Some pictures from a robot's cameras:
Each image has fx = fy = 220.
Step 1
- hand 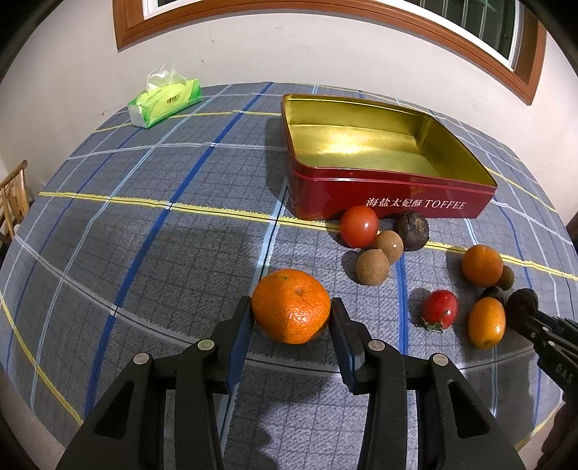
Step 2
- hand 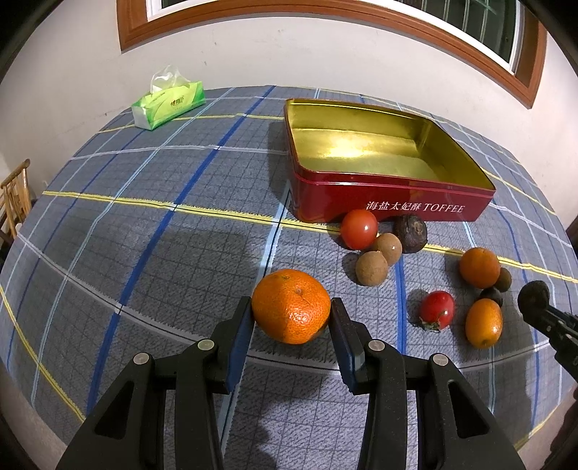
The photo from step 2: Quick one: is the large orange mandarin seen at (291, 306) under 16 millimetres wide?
No

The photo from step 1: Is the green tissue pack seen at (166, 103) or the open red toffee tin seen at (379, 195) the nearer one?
The open red toffee tin

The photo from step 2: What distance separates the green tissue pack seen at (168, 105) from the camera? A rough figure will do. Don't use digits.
Three hundred two millimetres

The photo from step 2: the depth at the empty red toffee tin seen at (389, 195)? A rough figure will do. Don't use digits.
One hundred sixty-four millimetres

